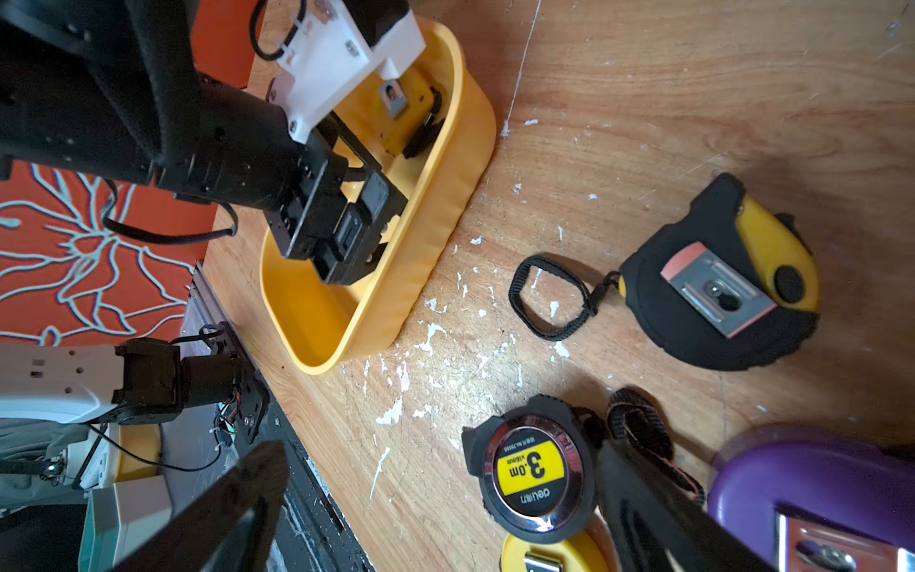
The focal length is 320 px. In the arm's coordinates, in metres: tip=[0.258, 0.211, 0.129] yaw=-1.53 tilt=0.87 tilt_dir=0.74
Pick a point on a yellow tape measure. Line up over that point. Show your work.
Yellow tape measure: at (396, 107)
Spot straight below the gripper: (553, 408)
Gap right in the image ≈ -0.093 m
Gap up in the image ≈ 0.182 m
Image right, in the arm's axes = (cos(yaw), sin(yaw)) = (cos(-1.53), sin(-1.53)) = (0.041, -0.999)
Image up, in the arm's axes = (-sin(yaw), cos(yaw)) = (0.999, 0.041)
Move = gap right * image right + gap up * image up = -0.093 * (0.041, -0.999) + 0.182 * (0.999, 0.041) = (0.178, 0.100) m
New position = tip + move = (0.258, 0.211) + (0.178, 0.100) = (0.436, 0.311) m
Length of the move = sqrt(0.178^2 + 0.100^2) = 0.204 m
Lined up before moving (within 0.02 m)? 0.204 >= 0.02, so no
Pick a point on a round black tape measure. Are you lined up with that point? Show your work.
Round black tape measure: at (533, 470)
Spot straight below the gripper: (553, 408)
Gap right in the image ≈ -0.008 m
Gap up in the image ≈ -0.027 m
Image right, in the arm's axes = (cos(yaw), sin(yaw)) = (cos(-1.53), sin(-1.53)) = (0.041, -0.999)
Image up, in the arm's axes = (-sin(yaw), cos(yaw)) = (0.999, 0.041)
Move = gap right * image right + gap up * image up = -0.008 * (0.041, -0.999) + (-0.027) * (0.999, 0.041) = (-0.027, 0.007) m
New position = tip + move = (0.258, 0.211) + (-0.027, 0.007) = (0.231, 0.218) m
Length of the move = sqrt((-0.027)^2 + 0.007^2) = 0.028 m
Lined up (within 0.02 m)? 0.028 >= 0.02, so no
